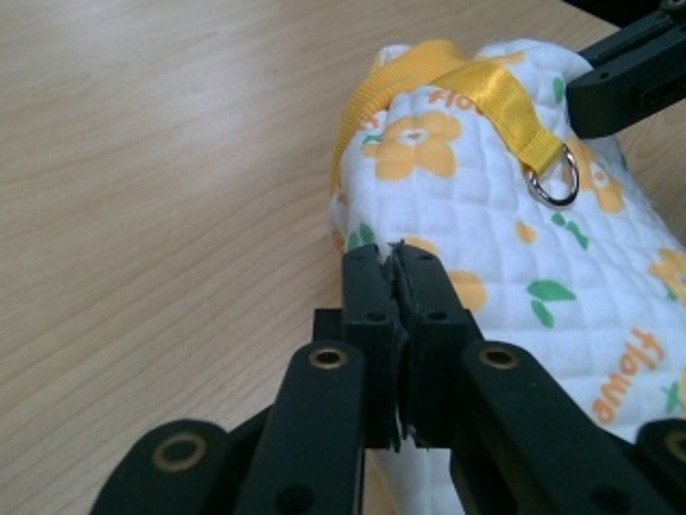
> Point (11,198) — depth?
The depth is 0.220 m.
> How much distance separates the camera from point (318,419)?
Depth: 0.057 m.
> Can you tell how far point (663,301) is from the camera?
Its depth is about 0.115 m.
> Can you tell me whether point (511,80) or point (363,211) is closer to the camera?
Point (363,211) is in front.
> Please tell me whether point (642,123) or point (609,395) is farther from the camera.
My answer is point (642,123).
